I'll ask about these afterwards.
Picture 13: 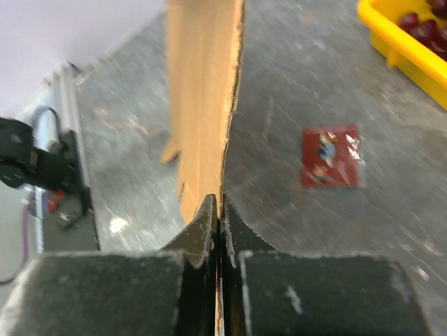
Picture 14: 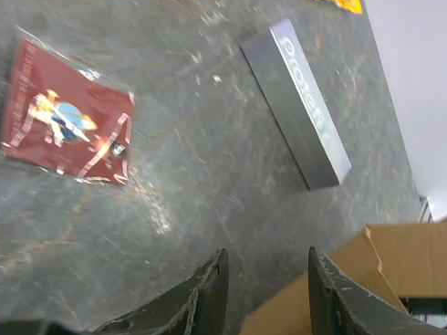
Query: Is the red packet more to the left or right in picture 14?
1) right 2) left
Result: 2)
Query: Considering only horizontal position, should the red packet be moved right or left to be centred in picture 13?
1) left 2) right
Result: 1)
